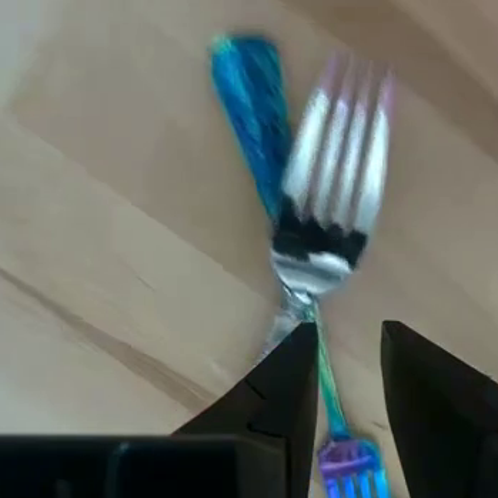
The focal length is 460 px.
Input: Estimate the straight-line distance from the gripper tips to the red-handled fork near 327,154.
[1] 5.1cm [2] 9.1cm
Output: [1] 5.1cm
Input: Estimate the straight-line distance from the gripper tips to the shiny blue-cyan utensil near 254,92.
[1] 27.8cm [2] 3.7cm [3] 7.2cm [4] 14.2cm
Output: [3] 7.2cm
